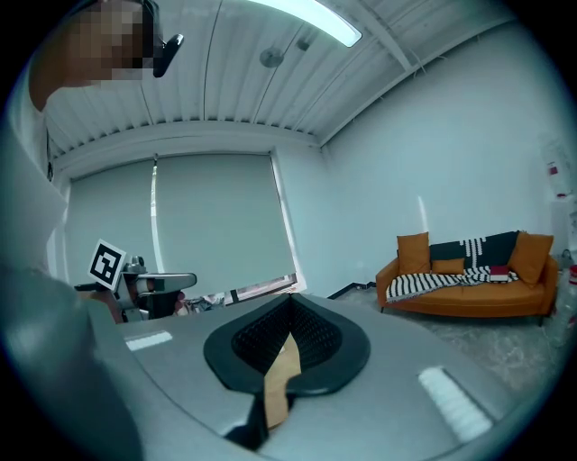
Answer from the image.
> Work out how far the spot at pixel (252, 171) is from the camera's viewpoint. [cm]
196.4
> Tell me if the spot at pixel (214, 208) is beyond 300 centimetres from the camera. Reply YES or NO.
NO.
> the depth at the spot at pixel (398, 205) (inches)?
60.0
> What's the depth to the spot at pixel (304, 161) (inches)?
87.1
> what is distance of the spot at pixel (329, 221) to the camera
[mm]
2198
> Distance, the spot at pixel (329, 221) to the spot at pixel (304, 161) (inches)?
44.4
